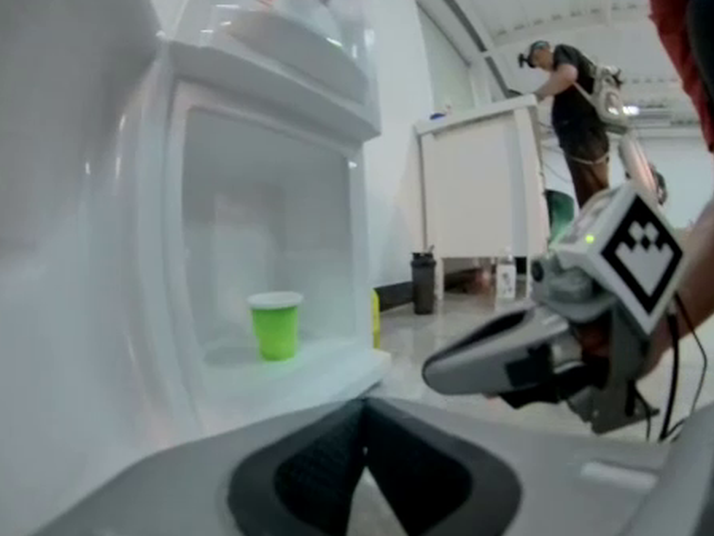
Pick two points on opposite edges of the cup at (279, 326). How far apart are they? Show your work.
Physical size ≈ 5.5 cm
Opposite edges: (253, 326), (298, 326)
Apparent size = 298 − 253 = 45 px
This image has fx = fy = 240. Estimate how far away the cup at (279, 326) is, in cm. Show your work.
Depth = focal length × physical size / apparent size = 240 × 5.5 / 45 = 29.3 cm
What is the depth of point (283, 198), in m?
0.40
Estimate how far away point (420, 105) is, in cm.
104.5
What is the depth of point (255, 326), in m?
0.28
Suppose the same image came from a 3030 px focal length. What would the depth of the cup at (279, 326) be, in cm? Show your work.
Depth = focal length × physical size / apparent size = 3030 × 5.5 / 45 = 370.3 cm
